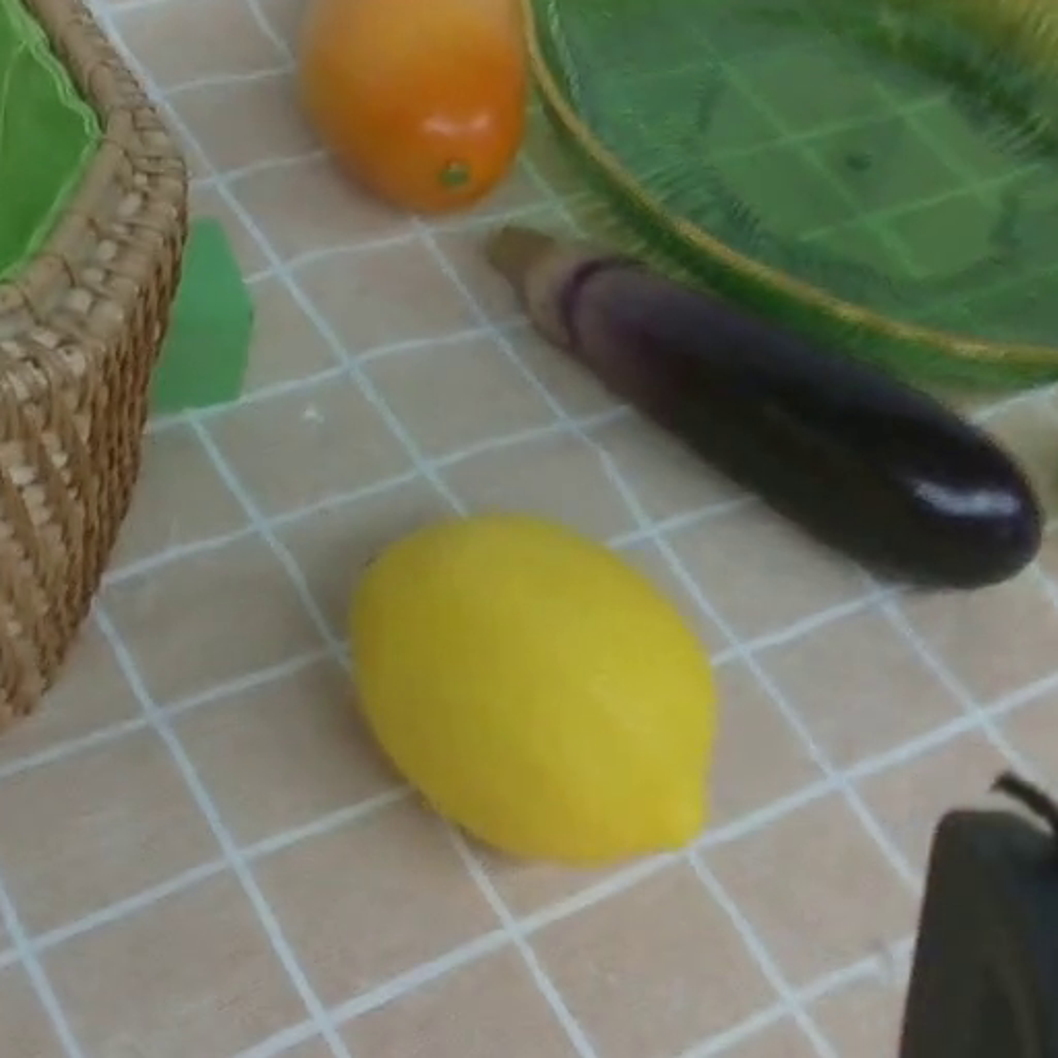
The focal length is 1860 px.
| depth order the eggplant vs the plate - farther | The plate. |
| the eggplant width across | 1.6 inches. |
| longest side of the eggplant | 6.8 inches. |
